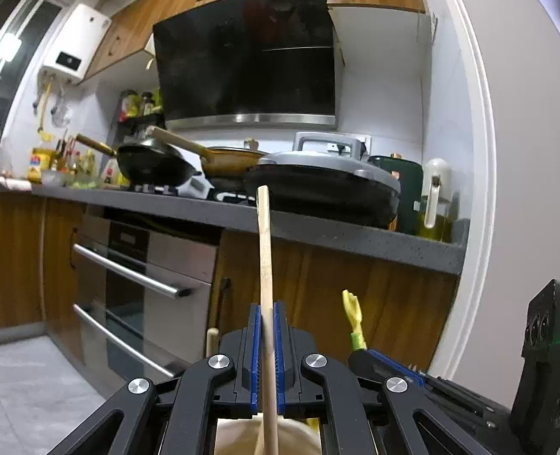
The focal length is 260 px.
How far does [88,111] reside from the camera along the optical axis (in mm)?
1205

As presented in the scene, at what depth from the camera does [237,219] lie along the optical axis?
0.46 meters

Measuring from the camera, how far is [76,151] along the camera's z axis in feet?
3.77

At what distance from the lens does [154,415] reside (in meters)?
0.06

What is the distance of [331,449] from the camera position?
0.04 metres

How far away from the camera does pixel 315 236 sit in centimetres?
40.9

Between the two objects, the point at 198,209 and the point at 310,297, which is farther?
the point at 198,209

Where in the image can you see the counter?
[310, 225]

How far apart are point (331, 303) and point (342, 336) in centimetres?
6.3

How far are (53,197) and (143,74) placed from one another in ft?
2.83

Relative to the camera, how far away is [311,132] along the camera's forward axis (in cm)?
49.9

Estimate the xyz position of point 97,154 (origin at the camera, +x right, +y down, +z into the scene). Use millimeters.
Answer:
(-1179, -506, 1350)

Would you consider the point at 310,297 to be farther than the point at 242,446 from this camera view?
Yes

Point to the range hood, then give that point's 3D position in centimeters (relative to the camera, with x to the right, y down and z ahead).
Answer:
(247, 53), at (-12.3, -72.7, 89.6)

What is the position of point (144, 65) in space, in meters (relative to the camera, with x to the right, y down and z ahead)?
(-0.716, -0.905, 1.073)

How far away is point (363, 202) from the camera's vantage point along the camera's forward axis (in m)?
0.40

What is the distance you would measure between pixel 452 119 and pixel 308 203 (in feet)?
1.36

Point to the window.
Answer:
[10,44]

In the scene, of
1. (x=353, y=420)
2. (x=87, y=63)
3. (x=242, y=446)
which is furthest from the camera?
(x=87, y=63)

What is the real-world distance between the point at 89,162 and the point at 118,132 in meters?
0.28
